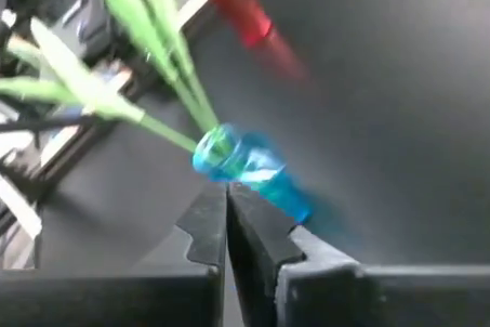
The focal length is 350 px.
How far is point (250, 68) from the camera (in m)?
0.558
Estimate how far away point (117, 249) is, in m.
0.505
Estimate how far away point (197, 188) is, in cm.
47.2
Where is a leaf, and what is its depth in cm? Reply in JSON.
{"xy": [88, 87], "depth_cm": 25.9}
